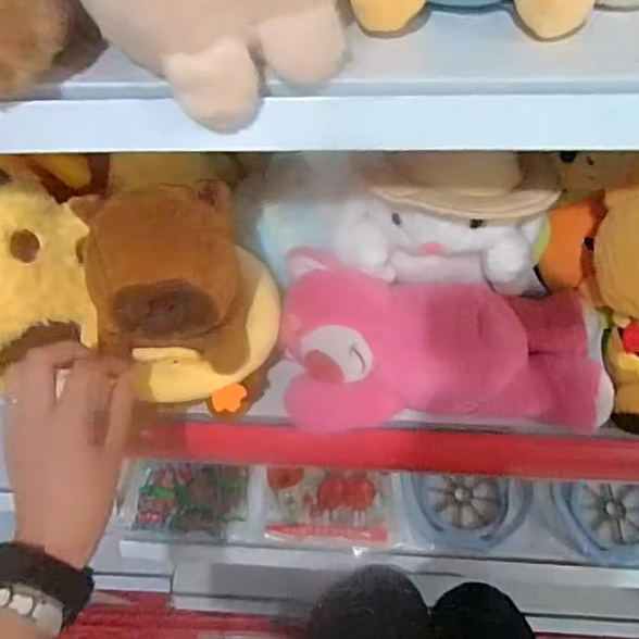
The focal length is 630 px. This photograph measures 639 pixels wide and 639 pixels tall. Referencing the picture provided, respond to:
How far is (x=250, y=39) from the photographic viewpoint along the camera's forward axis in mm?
317

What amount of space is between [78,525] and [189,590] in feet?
2.43

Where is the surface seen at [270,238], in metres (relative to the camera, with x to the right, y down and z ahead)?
(-0.043, -0.071, 0.556)

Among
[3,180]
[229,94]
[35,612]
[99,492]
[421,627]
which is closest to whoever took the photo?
[229,94]

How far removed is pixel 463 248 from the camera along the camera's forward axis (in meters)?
0.51

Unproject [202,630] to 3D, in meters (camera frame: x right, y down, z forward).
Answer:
(-0.208, 0.554, 1.125)

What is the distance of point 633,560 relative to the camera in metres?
0.79

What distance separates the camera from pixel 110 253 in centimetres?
42.2

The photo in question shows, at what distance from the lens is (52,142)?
1.391 ft

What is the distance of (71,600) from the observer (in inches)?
15.84

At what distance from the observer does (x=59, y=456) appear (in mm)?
409

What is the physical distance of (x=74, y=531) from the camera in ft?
1.34

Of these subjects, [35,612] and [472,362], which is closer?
[35,612]

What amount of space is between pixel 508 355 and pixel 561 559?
0.39m

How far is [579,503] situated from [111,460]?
62.9cm

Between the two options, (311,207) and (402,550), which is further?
(402,550)

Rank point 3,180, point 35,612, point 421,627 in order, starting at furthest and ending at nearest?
point 421,627
point 3,180
point 35,612

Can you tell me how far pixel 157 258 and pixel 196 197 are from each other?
5.6 cm

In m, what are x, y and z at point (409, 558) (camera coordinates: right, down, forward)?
(0.112, 0.297, 0.788)

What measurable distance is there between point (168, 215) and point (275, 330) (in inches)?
5.58

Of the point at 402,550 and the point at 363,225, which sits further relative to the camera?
the point at 402,550

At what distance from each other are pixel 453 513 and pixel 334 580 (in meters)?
0.18

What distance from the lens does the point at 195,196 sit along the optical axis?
443 millimetres
